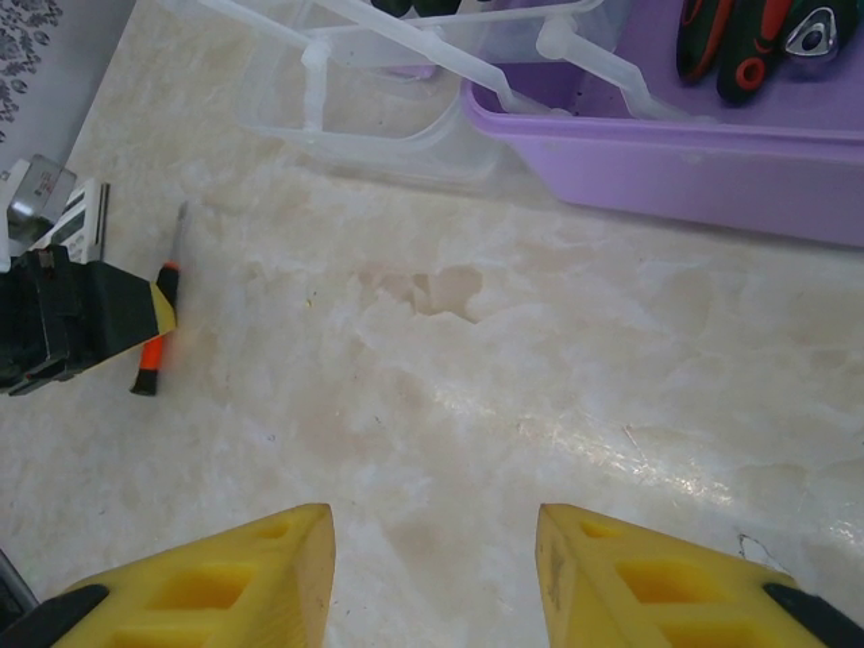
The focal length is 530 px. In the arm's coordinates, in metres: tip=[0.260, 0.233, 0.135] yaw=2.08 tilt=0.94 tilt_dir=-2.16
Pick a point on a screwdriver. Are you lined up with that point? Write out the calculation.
Screwdriver: pixel (169, 273)
Spot straight below the gripper: (613, 524)
Gap right in the picture ≈ -0.283 m
Gap up in the picture ≈ 0.167 m
Picture right, in the arm's axes = (cos(yaw), sin(yaw)) = (cos(2.08), sin(2.08)) = (-0.487, 0.873)
Picture up, in the arm's axes = (-sin(yaw), cos(yaw)) = (-0.873, -0.487)
Move = gap right * picture right + gap up * picture up = -0.283 * (-0.487, 0.873) + 0.167 * (-0.873, -0.487) = (-0.008, -0.328) m
New position = tip + move = (0.260, 0.233) + (-0.008, -0.328) = (0.252, -0.095) m
Length of the move = sqrt((-0.008)^2 + (-0.328)^2) = 0.328 m
Lined up (within 0.02 m)? 0.328 >= 0.02, so no
